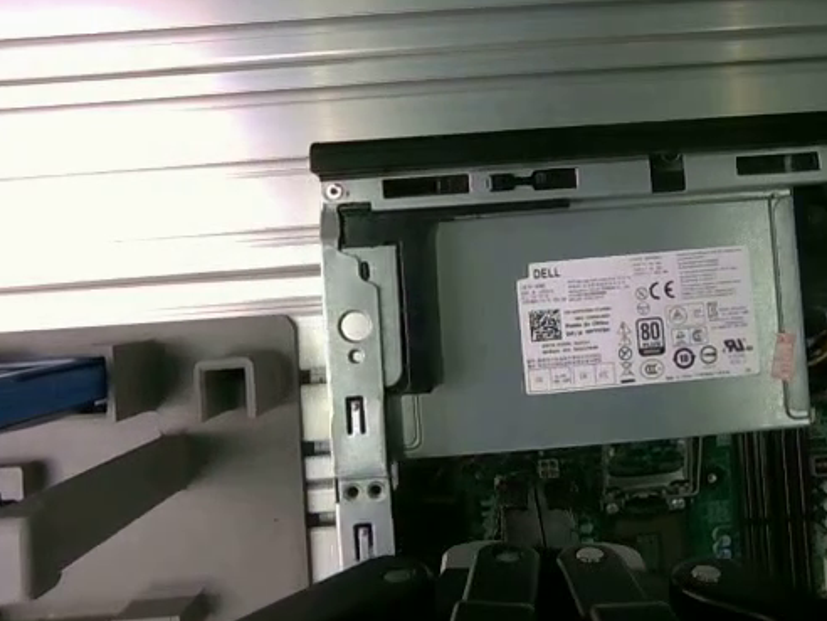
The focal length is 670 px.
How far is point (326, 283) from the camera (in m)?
0.201
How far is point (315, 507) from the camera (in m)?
0.368
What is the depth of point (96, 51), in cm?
37.6
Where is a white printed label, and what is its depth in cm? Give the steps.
Position in the image: (659, 317)
Edge pixels: (522, 329), (753, 309)
Span in pixels = √((753 − 522)² + (329 − 309)²) = 232 px
Real span ≈ 7.6 cm
Distance = focal length × real span ÷ span in pixels = 670 × 7.6 ÷ 232 = 21.9 cm
